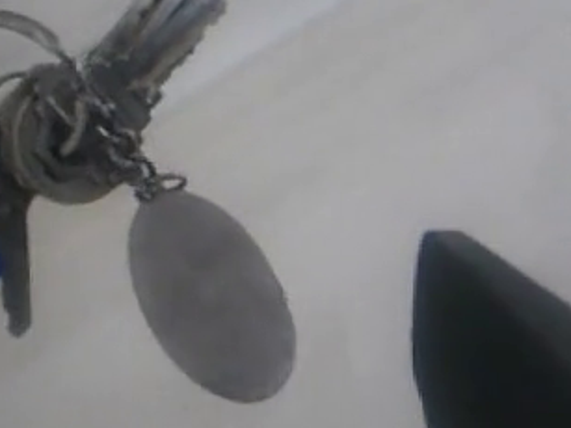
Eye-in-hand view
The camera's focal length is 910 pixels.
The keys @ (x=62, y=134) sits sixteen centimetres from the camera.
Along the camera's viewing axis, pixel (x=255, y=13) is twenty-seven centimetres out.
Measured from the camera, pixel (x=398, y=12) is twenty-eight centimetres away.
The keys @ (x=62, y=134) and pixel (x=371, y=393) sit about twelve centimetres from each other.
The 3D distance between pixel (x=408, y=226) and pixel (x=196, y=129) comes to seven centimetres.
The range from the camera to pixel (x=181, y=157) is twenty-six centimetres.
